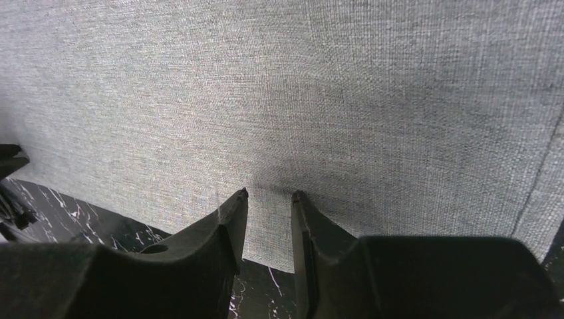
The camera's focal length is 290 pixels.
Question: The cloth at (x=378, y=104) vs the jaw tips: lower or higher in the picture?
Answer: higher

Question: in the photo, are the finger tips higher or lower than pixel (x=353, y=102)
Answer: lower

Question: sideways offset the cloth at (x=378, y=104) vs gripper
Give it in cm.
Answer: right: 4 centimeters

